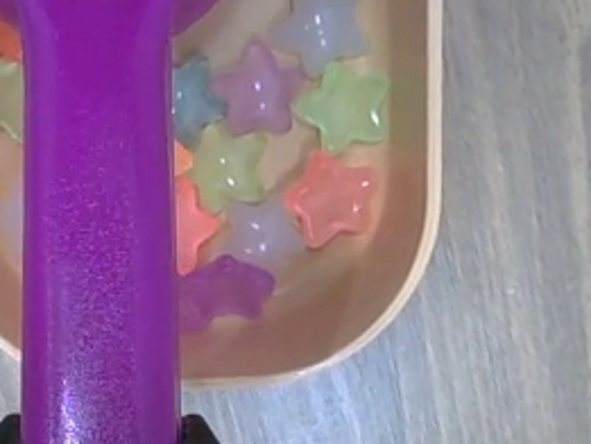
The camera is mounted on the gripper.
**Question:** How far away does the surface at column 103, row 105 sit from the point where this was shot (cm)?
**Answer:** 12.9 centimeters.

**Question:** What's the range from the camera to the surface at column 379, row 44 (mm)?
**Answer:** 216 millimeters.

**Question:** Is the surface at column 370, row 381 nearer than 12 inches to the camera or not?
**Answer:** Yes.

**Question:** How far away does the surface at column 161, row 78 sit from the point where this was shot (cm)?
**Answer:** 13.5 centimeters.

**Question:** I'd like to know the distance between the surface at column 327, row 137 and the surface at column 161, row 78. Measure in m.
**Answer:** 0.085 meters.

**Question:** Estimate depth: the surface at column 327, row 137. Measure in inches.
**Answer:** 8.5 inches.

